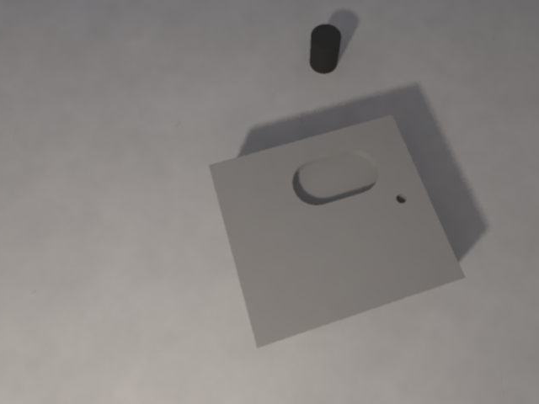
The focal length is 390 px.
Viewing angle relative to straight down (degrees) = 19°
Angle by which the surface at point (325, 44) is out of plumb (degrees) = 88°
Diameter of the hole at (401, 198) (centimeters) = 0.9 cm
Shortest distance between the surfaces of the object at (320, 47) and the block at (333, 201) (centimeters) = 10.5 cm
